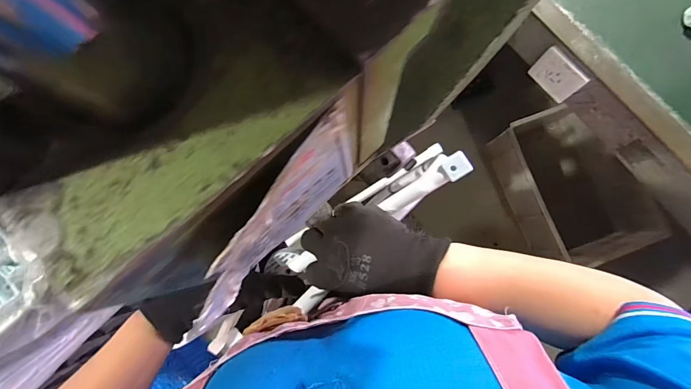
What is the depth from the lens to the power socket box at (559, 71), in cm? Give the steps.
Opposite edges: (539, 57), (575, 93)
Actual size parallel to the image plane ≈ 9.3 cm
Size in the image = √((575 - 539)² + (93 - 57)²) = 51 px
Focal length ≈ 360 px
Depth = focal length × actual size / size in the image = 360 × 9.3 / 51 = 65.6 cm
